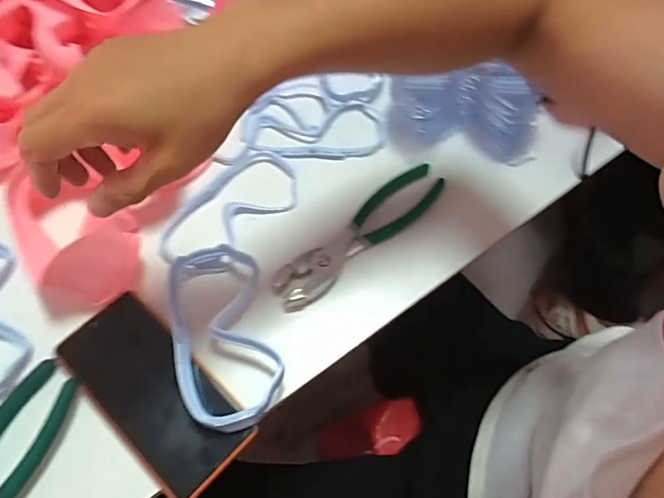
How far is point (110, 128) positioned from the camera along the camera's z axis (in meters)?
0.235

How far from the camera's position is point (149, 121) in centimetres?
23.8

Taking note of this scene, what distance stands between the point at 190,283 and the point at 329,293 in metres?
0.121

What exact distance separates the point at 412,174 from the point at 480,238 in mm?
92

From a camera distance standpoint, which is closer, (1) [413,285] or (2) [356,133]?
(1) [413,285]

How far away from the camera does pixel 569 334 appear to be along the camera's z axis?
1.220 meters

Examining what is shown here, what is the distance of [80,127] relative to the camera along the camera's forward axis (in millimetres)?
232

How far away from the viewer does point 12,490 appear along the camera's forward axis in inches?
13.79

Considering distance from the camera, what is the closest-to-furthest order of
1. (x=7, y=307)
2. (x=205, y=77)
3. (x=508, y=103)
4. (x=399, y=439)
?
(x=205, y=77) < (x=7, y=307) < (x=508, y=103) < (x=399, y=439)

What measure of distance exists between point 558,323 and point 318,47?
45.81 inches

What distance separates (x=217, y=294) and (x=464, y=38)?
27.5cm

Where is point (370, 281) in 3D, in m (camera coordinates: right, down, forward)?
(0.035, 0.029, 0.446)

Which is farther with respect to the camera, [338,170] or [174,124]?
[338,170]

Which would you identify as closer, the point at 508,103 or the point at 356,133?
the point at 508,103

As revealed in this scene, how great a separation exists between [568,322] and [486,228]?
2.894 feet

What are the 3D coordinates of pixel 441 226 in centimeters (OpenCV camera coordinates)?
(10.6, -2.2, 47.9)

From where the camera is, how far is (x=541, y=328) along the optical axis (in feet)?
4.081

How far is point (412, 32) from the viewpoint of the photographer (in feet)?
0.941

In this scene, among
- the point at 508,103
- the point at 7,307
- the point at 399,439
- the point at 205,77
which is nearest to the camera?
the point at 205,77

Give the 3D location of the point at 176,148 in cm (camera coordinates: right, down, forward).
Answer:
(-7.9, -5.1, 25.0)

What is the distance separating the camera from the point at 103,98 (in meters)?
0.229

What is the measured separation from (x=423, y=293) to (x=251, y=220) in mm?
173

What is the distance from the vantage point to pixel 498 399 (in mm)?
478
